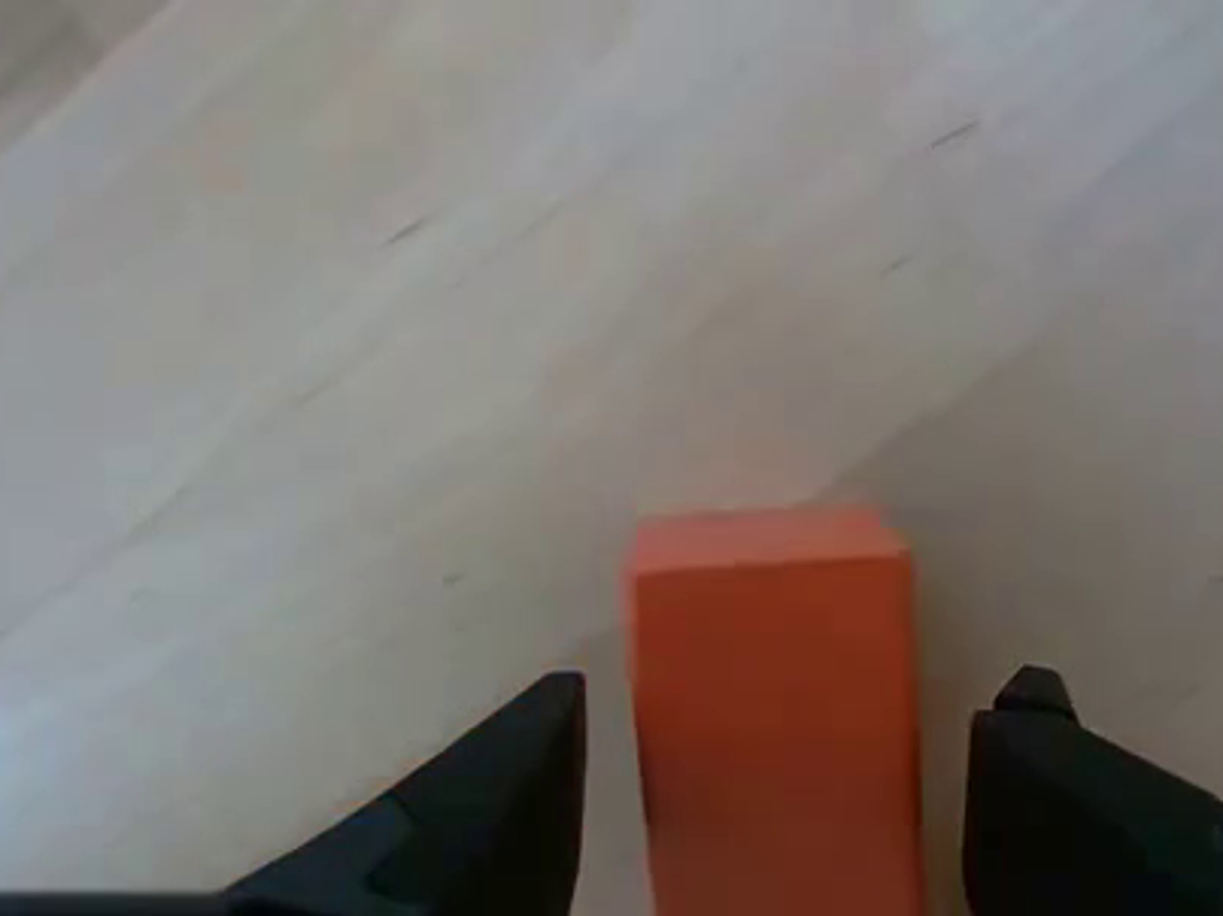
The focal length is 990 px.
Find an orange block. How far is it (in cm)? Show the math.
Pixel: (775, 781)
Endpoints: (644, 799), (920, 791)
Size in pixels = √((920 - 644)² + (799 - 791)²) = 276 px
True size ≈ 2.8 cm
Depth = focal length · true size / size in pixels = 990 · 2.8 / 276 = 10.0 cm
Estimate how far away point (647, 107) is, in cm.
11.6
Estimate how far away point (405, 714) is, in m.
0.134
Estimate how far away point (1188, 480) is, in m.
0.122
